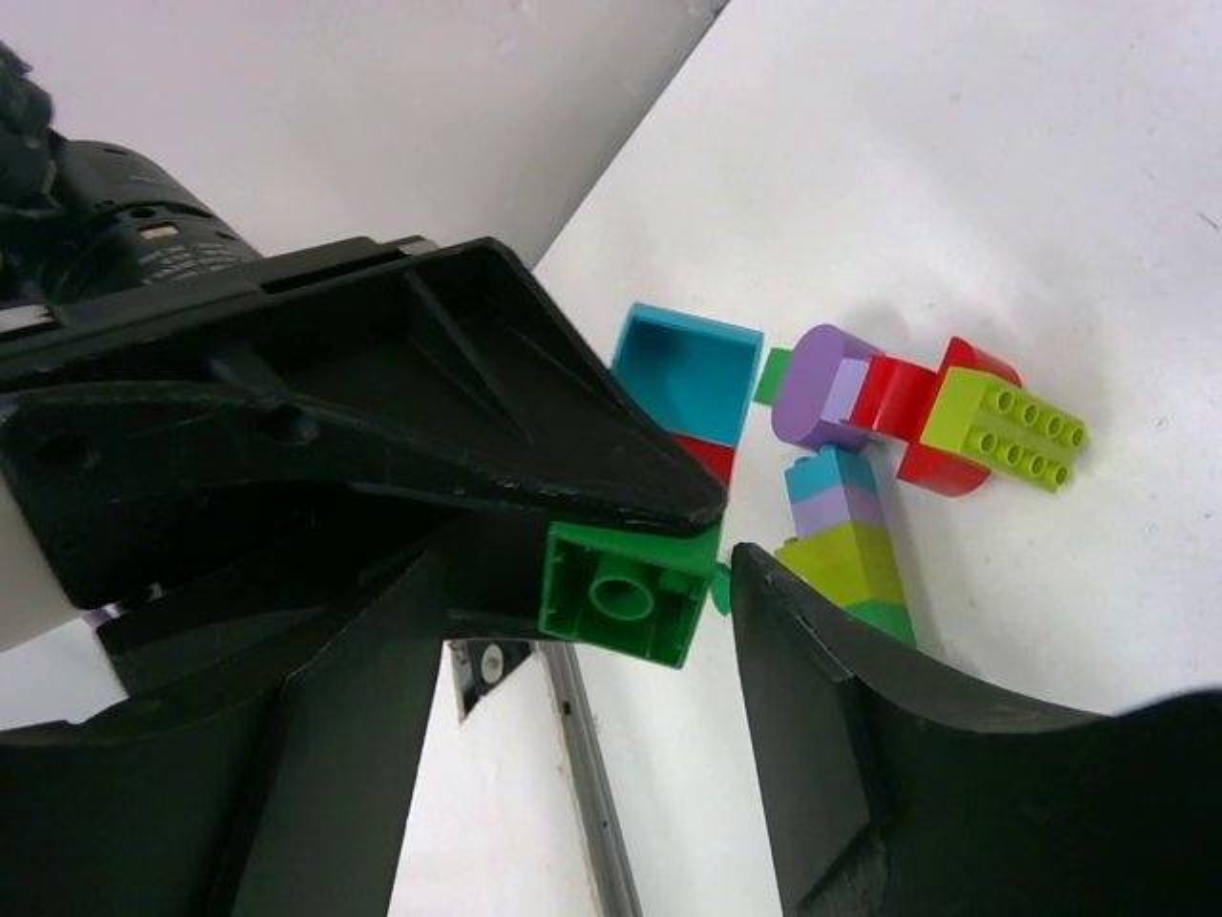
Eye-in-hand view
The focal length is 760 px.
Prompt: I need to know which is nearer the camera, the yellow-green lego at 986,421 or the green brick at 625,593.
Response: the green brick

Prompt: Before I do anything, I need to know how wide the yellow-green lego at 986,421 is.
Response: ~1.2 in

Prompt: Hey, how wide's the green brick at 625,593?
Response: ~1.2 in

